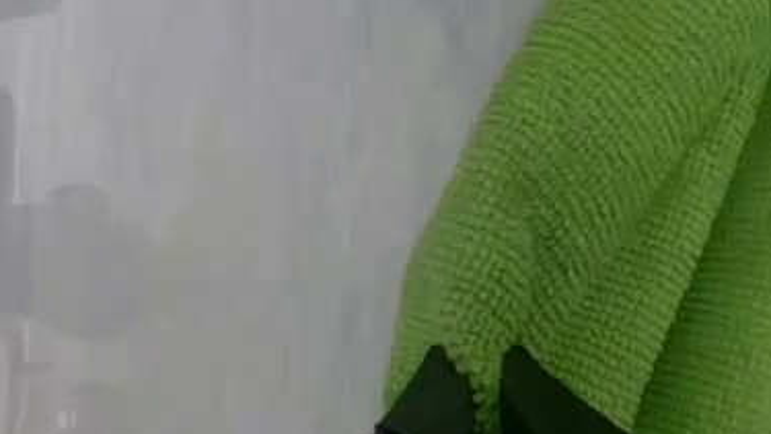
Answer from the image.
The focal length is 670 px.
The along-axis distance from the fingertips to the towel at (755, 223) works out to 0.8 in.
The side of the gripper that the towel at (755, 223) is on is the right.
